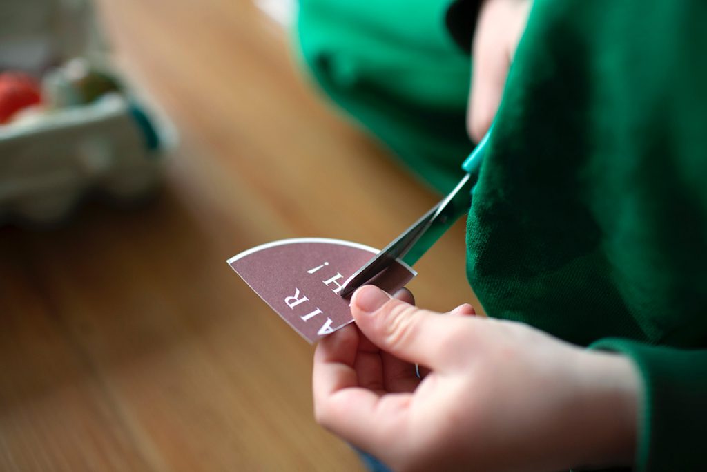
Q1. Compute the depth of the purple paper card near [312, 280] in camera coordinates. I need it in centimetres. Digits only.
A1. 40.3

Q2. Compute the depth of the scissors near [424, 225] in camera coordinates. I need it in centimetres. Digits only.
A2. 41.8

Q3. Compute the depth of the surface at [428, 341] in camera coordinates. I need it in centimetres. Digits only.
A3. 36.5

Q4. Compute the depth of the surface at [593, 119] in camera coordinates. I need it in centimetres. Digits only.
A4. 38.4

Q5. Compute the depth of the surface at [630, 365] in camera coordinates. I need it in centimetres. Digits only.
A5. 35.5

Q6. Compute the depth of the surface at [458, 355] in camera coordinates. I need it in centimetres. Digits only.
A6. 35.8

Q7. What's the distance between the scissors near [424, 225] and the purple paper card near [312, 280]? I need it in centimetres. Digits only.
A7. 5.4

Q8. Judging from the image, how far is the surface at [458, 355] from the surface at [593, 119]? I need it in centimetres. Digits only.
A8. 10.6

